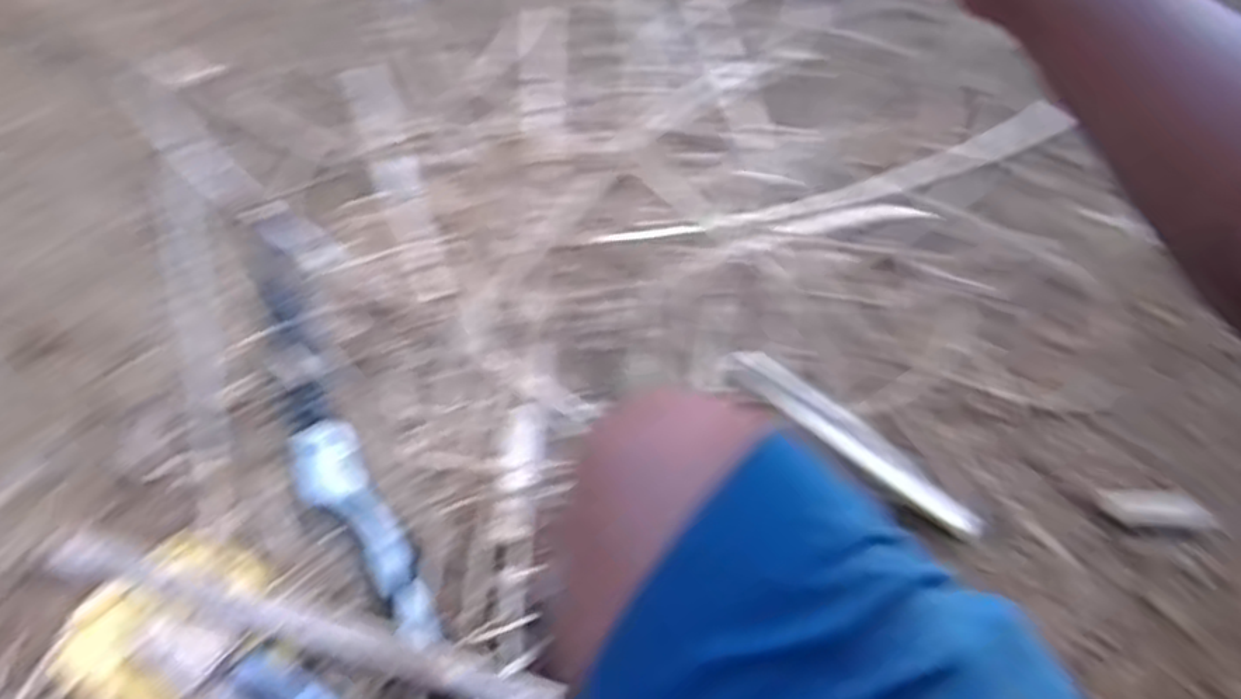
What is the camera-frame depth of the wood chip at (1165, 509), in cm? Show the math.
Edges: (1098, 507), (1211, 512)
Real size parallel to the image plane ≈ 12.0 cm
Size in the image = sqrt((1211 - 1098)^2 + (512 - 507)^2) = 113 px
Focal length ≈ 1010 px
Depth = focal length * real size / size in the image = 1010 * 12.0 / 113 = 107.3 cm
